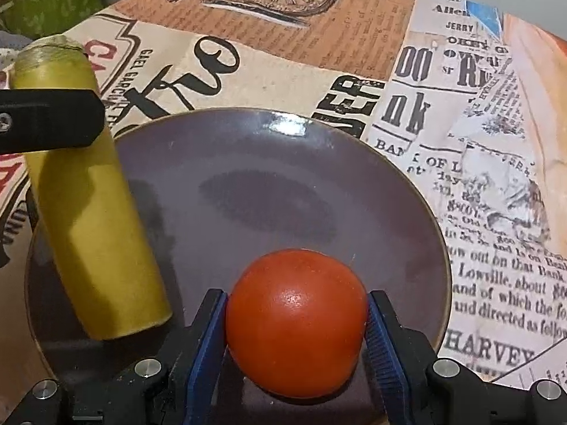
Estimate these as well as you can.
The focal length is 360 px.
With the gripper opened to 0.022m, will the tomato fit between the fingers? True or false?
False
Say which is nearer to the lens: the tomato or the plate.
The tomato
